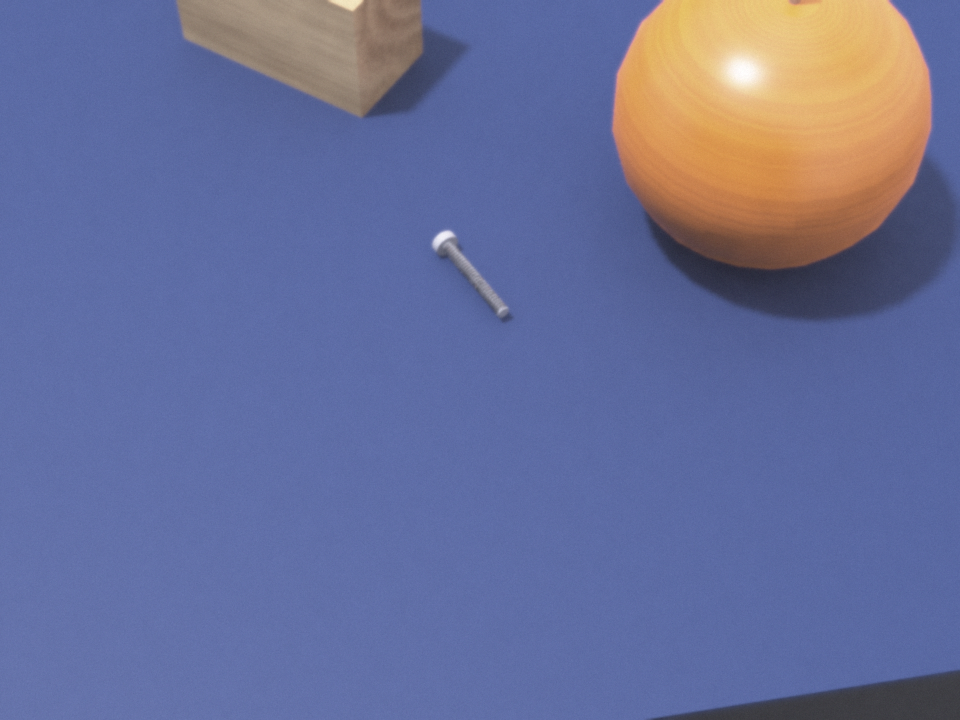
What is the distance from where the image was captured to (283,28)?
13.81 inches

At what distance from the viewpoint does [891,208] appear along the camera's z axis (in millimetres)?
306

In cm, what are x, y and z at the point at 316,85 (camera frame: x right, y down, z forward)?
(-4.1, -6.8, 36.0)

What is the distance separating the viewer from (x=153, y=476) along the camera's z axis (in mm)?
298

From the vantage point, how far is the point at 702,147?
0.291 m

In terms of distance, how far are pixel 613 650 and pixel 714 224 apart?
0.090 metres

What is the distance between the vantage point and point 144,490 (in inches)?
11.66

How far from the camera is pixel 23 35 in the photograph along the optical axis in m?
0.377

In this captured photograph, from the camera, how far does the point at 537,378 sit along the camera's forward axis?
0.313 meters

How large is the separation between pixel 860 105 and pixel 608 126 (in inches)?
3.33

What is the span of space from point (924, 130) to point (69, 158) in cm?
19.8

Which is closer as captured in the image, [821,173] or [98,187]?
[821,173]

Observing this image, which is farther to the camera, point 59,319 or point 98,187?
point 98,187

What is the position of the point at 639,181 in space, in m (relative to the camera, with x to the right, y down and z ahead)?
(0.034, -0.038, 0.309)

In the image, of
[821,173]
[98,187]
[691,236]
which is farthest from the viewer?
[98,187]

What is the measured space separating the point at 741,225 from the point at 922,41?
114mm

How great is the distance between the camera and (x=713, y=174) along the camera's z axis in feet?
0.957
